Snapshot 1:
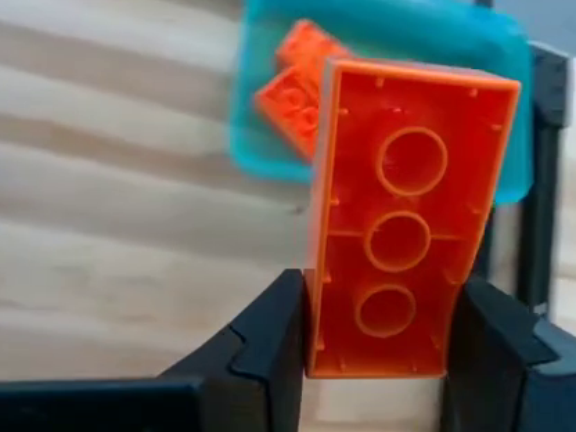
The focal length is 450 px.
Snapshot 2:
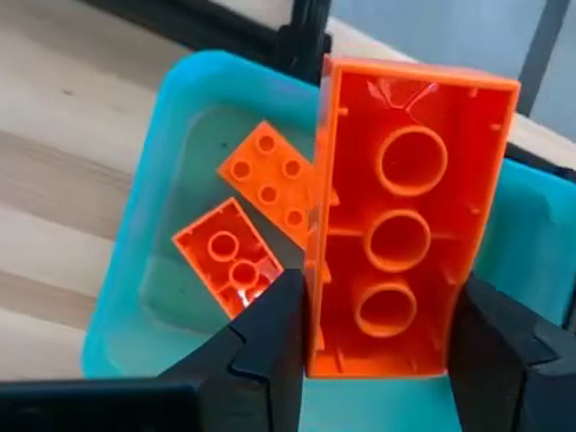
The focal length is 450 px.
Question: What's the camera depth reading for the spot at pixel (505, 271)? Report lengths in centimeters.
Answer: 22.8

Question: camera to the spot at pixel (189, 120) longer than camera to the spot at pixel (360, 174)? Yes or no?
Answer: yes

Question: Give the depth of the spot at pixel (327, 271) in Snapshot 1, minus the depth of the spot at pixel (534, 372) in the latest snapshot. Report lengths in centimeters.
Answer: 3.3

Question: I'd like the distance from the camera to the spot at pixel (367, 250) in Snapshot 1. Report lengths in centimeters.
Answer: 8.6

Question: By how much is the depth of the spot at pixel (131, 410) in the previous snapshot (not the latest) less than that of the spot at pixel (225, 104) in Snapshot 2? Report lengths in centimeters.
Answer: 18.1

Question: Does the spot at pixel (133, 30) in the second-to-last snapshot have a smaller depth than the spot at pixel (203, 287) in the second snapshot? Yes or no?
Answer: no

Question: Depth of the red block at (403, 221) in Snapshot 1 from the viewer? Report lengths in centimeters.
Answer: 8.7

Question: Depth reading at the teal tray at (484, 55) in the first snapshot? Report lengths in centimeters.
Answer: 31.5

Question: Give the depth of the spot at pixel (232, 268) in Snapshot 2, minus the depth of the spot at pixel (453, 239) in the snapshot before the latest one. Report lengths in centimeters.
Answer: 11.8

